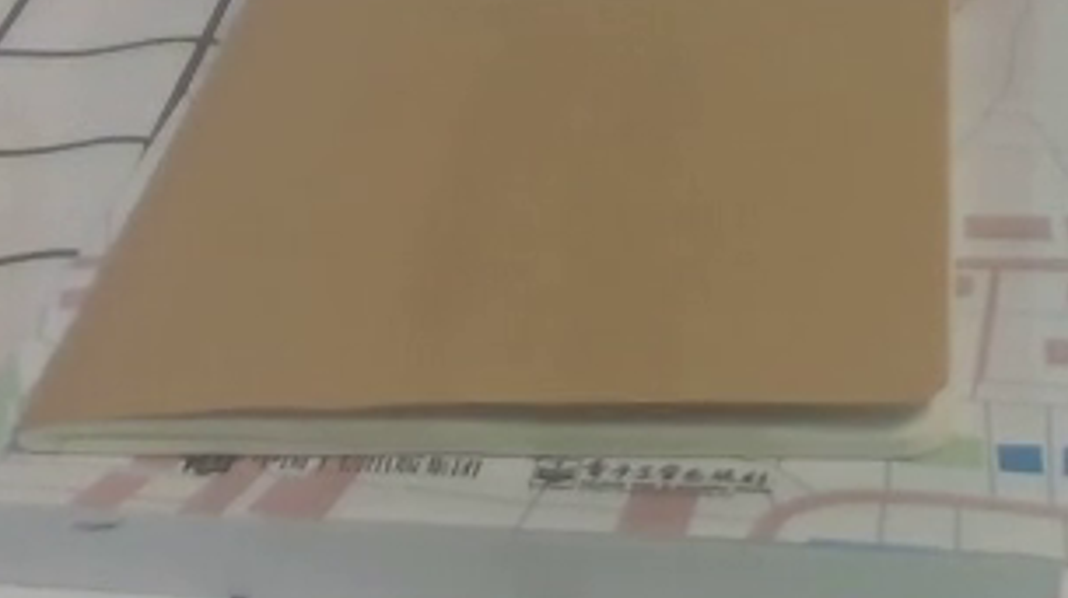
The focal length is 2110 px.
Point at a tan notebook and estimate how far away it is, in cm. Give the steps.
Location: (562, 131)
Endpoints: (181, 127), (948, 122)
Size in pixels = √((948 - 181)² + (127 - 122)²) = 767 px
Real size ≈ 14.1 cm
Depth = focal length × real size / size in pixels = 2110 × 14.1 / 767 = 38.8 cm
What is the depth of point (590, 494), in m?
0.318
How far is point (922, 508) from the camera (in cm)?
31.2
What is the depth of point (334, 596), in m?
0.325
